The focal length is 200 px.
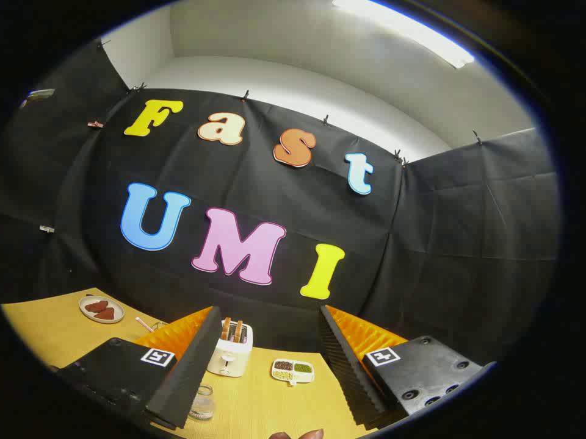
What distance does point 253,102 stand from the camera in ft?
3.046

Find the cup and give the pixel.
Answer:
[202,403]

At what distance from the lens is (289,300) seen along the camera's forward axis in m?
0.791

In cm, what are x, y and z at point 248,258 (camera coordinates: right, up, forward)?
(-18.0, -18.2, 77.8)

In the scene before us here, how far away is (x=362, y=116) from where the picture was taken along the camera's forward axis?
1.357 meters

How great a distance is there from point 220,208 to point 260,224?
0.183 metres

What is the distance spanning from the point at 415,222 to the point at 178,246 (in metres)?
1.134

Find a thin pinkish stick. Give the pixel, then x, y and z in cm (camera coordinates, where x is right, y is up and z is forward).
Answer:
(144, 324), at (-42.9, -35.8, 38.8)

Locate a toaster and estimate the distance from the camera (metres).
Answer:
(231, 355), 0.387 metres

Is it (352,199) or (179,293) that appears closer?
(179,293)

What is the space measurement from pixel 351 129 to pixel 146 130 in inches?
49.64

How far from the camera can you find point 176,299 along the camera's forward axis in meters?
0.674

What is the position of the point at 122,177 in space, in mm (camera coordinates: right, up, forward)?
(-801, 249, 680)

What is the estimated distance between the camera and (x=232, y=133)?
86.4 centimetres

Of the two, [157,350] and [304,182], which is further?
[304,182]

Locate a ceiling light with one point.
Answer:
(407, 30)

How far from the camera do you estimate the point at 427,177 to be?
0.926 meters

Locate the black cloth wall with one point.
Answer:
[456, 244]

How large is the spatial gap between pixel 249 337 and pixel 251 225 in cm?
49.3

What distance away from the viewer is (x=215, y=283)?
72.8 centimetres

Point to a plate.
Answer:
[101,309]

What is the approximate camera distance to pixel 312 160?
3.094 feet

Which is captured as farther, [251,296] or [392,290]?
[392,290]
